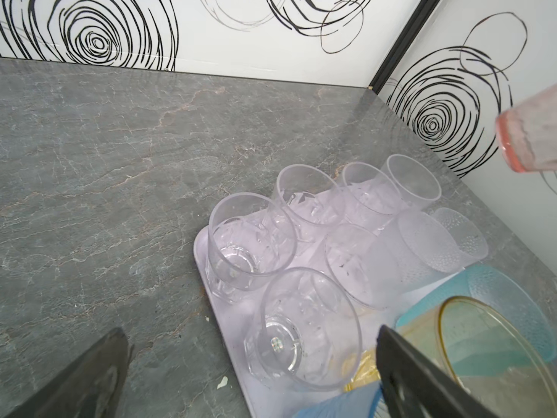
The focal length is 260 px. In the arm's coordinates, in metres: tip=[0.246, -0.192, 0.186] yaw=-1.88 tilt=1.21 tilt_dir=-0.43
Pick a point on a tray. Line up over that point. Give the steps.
Tray: pixel (223, 317)
Where the gripper would land: (191, 398)
Offset right in the image ≈ 0.024 m
Offset up in the image ≈ 0.063 m
Image right, in the arm's axes = (cos(yaw), sin(yaw)) = (cos(-1.88), sin(-1.88)) = (-0.304, -0.953)
Image up, in the arm's axes = (-sin(yaw), cos(yaw)) = (0.953, -0.304)
Move = offset right · image right + offset up · image up = 0.024 · (-0.304, -0.953) + 0.063 · (0.953, -0.304) = (0.053, -0.042) m
Target = tip + move = (0.246, -0.192) + (0.053, -0.042) = (0.299, -0.234) m
Length of the move = √(0.053² + (-0.042)²) = 0.068 m
Lined up to begin with (within 0.02 m)? 0.068 ≥ 0.02, so no
